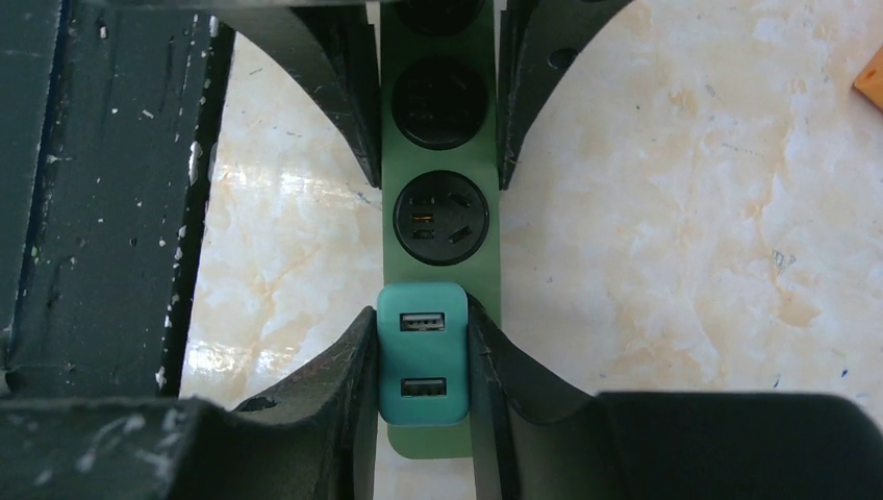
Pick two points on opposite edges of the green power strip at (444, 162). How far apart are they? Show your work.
Real span ≈ 4.4 cm
Opposite edges: (382, 164), (495, 162)
Span in pixels = √((495 − 382)² + (164 − 162)²) = 113 px
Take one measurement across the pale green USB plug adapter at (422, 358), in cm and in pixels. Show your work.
Real span ≈ 3.9 cm
Opposite edges: (421, 283), (424, 425)
Span in pixels = √((424 − 421)² + (425 − 283)²) = 142 px
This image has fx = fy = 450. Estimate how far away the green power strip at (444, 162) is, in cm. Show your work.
Distance = focal length × real span / span in pixels = 450 × 4.4 / 113 = 17.5 cm
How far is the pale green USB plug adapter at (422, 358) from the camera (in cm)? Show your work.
Distance = focal length × real span / span in pixels = 450 × 3.9 / 142 = 12.4 cm
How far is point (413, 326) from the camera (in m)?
0.126
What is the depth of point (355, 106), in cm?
14.4
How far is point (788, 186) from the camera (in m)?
0.212
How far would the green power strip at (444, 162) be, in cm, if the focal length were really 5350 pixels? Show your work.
Distance = focal length × real span / span in pixels = 5350 × 4.4 / 113 = 208.3 cm
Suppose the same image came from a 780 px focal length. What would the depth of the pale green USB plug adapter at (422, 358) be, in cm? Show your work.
Distance = focal length × real span / span in pixels = 780 × 3.9 / 142 = 21.4 cm
